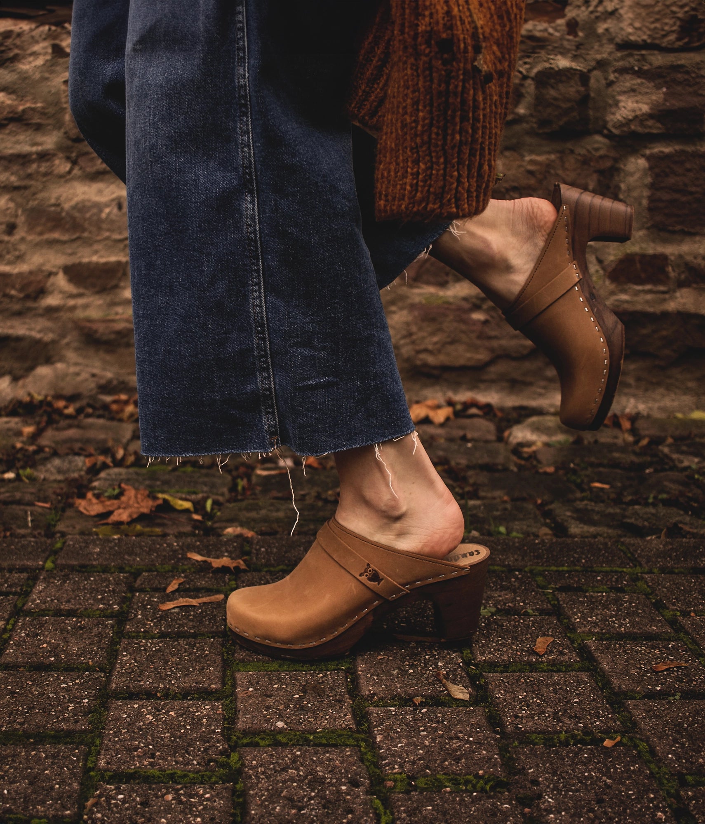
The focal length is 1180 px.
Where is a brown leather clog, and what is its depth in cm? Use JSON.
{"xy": [353, 595], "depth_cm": 111.1}
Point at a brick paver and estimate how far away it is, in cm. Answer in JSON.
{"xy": [434, 740], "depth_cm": 101.0}
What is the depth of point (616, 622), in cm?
118.9
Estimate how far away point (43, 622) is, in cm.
116.6
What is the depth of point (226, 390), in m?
1.06
